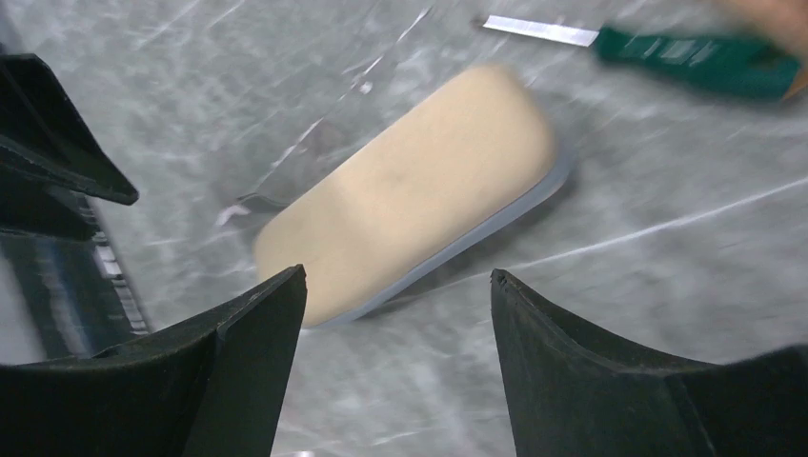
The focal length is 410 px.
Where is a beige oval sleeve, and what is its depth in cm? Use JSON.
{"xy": [464, 154], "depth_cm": 18.7}
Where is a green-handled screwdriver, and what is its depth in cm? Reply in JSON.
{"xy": [736, 66], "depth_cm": 17.8}
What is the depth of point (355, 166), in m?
0.211
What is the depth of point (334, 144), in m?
0.279
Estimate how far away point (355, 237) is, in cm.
20.2
